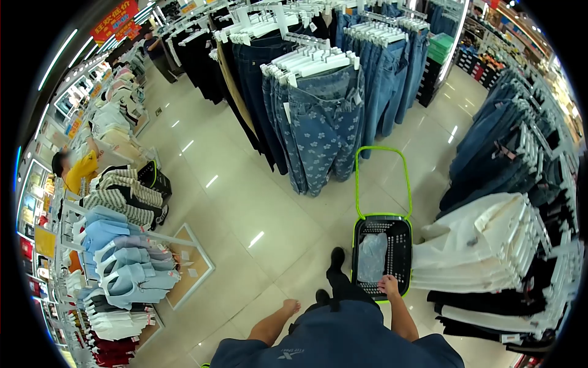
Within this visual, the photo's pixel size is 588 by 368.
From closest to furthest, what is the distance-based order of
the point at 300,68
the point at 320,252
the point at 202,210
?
1. the point at 300,68
2. the point at 320,252
3. the point at 202,210

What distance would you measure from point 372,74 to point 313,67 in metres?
0.473

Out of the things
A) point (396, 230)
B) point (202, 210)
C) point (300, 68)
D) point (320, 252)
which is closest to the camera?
point (300, 68)

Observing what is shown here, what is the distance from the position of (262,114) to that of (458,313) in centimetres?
156.3

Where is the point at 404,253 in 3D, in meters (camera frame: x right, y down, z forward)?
(0.657, 0.361, 1.069)

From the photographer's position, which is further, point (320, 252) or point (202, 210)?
point (202, 210)

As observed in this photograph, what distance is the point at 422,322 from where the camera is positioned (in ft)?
3.881

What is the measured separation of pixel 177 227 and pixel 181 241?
0.309 meters

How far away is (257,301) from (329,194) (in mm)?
1131

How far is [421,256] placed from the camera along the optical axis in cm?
80.8

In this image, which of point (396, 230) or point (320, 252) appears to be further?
point (320, 252)

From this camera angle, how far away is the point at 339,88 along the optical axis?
0.669 meters

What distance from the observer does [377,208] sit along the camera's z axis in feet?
4.933

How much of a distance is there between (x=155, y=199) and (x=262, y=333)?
1422mm

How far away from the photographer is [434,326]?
106.5cm

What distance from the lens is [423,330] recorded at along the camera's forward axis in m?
1.173

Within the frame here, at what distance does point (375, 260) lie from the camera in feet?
4.407

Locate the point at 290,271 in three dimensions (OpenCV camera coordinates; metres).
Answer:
(-0.104, 0.603, 1.453)

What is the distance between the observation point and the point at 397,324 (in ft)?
1.376

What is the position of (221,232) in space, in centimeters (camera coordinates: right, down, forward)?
(-82.0, 34.7, 173.5)

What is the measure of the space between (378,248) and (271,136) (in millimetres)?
1144

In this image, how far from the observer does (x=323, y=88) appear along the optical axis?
2.110 ft
